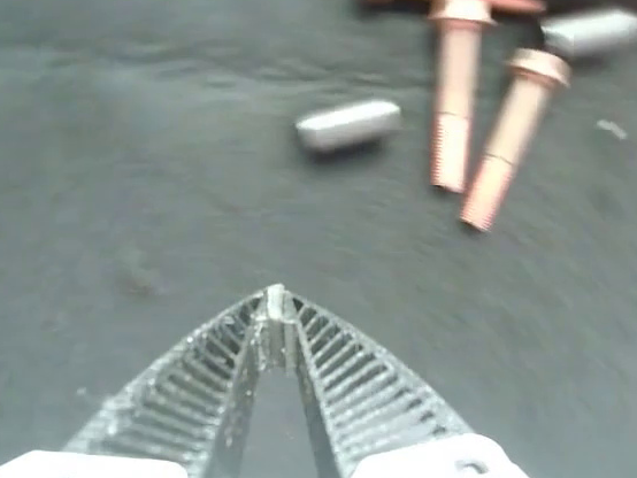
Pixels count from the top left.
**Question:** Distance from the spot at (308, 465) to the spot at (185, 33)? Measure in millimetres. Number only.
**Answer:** 180

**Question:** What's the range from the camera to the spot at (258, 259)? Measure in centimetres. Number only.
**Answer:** 21.1

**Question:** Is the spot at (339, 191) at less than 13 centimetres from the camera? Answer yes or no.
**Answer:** no

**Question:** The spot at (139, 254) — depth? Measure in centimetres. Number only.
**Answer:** 20.9

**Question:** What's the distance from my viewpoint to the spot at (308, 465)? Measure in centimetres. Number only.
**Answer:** 21.3

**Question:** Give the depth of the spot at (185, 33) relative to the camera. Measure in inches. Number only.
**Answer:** 8.1

